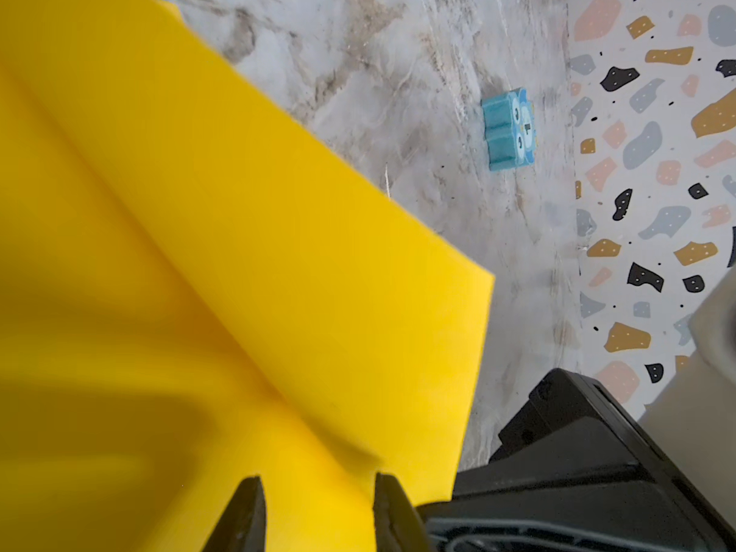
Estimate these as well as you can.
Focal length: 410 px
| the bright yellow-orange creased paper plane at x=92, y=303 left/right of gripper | left |
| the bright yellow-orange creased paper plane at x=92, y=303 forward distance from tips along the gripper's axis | 13mm |
